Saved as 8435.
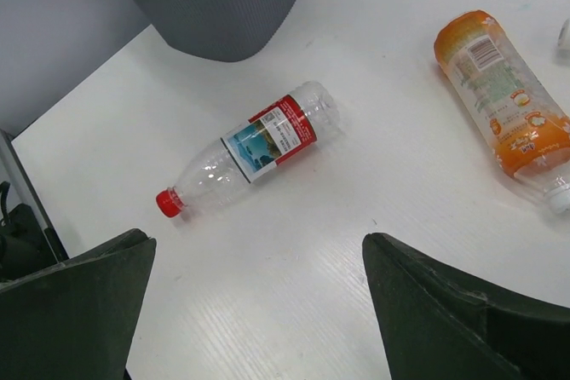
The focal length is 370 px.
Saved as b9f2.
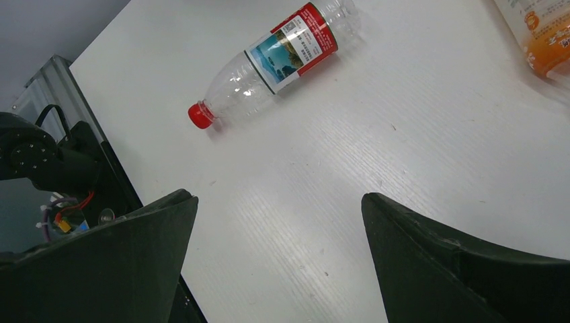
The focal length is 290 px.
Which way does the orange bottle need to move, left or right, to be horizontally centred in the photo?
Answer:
left
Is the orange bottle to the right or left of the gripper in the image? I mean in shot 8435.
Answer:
right
